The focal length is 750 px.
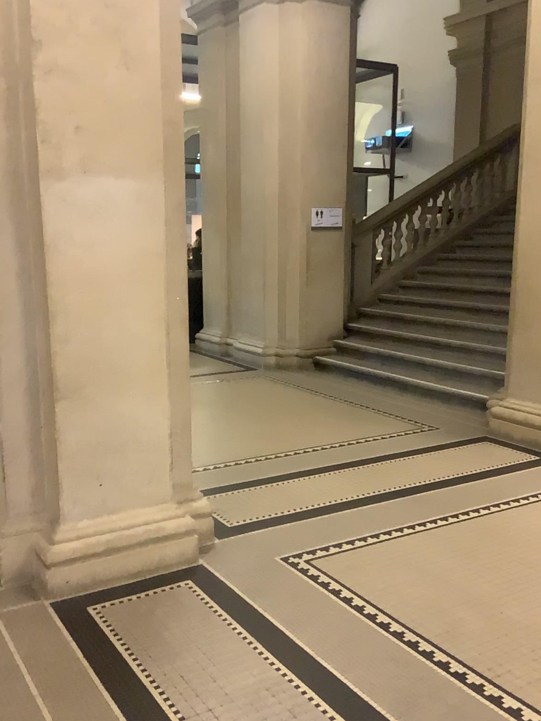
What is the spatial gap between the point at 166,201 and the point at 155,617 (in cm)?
175

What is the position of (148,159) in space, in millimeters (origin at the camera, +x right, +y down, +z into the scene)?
(-521, -861, 3232)

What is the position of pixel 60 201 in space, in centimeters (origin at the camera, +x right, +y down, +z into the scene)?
(-85, -64, 305)

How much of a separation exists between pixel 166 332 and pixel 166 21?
1332mm

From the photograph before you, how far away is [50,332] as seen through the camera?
10.2ft

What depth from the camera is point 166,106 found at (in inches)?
128

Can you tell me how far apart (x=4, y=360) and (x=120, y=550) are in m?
0.98

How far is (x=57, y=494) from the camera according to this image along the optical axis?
3207mm

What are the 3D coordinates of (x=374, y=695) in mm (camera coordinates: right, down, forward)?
(344, 1107, 2464)

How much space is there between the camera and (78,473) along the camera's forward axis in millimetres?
3256

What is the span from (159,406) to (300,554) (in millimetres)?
979

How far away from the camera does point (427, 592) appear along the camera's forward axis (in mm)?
3179

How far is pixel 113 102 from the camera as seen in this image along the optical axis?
3.11 metres

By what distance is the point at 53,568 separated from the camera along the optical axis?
3.18 metres

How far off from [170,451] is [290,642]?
112 centimetres

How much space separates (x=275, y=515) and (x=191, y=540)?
67 cm

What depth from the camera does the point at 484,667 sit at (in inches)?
104

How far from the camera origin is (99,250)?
3.17 meters

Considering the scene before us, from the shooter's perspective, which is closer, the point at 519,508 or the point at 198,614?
the point at 198,614
